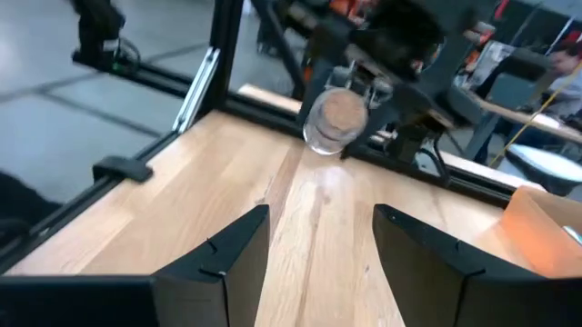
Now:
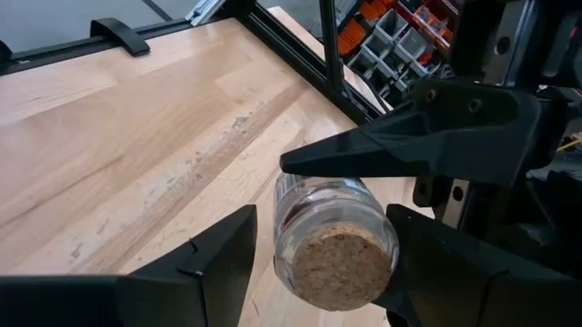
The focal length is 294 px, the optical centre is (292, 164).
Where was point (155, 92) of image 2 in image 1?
[172, 209]
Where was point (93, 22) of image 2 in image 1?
[94, 168]
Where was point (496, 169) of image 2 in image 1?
moved
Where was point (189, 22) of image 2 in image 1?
[177, 131]
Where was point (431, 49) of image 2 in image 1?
hidden
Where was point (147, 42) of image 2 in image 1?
[148, 164]
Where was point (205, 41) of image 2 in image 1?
[197, 142]
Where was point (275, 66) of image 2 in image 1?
[268, 138]
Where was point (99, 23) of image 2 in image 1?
[100, 166]
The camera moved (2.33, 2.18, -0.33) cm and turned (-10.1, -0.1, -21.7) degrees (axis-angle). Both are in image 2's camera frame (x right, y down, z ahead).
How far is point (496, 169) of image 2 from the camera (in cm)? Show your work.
Same point in image 1: it moved, so can't triangulate
Depth ≈ 9.5 cm
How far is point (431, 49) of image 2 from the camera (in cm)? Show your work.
Same point in image 1: hidden, so can't triangulate
Depth ≈ 197.6 cm
